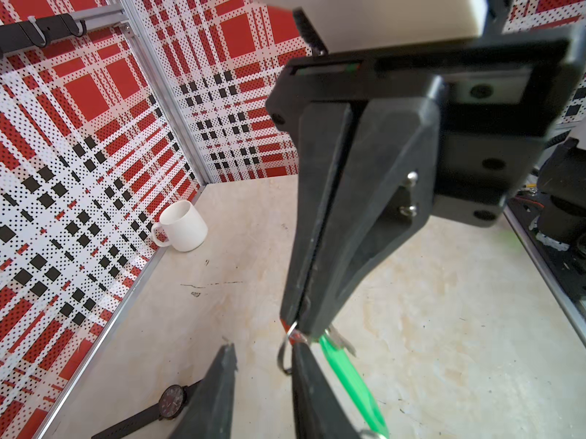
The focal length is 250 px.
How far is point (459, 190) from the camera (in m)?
0.10
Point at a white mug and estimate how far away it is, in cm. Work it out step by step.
Pixel: (182, 223)
Edge pixels: (164, 210), (192, 249)
Apparent size = sqrt((192 - 164)**2 + (249 - 210)**2) = 48 px
Actual size ~ 11.0 cm
Distance = focal length * actual size / apparent size = 250 * 11.0 / 48 = 57.3 cm
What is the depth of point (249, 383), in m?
0.36
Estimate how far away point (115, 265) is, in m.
0.58
